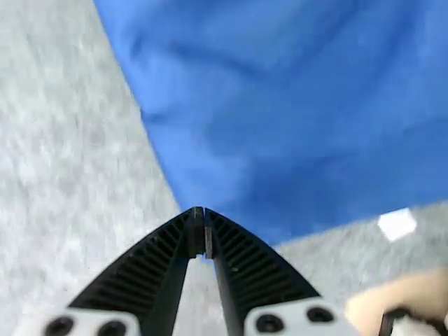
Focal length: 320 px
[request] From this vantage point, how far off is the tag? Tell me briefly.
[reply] 0.189 meters.
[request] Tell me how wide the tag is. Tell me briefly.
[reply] Probably around 0.020 meters.
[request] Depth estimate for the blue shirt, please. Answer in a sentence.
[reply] I'd estimate 0.160 meters.
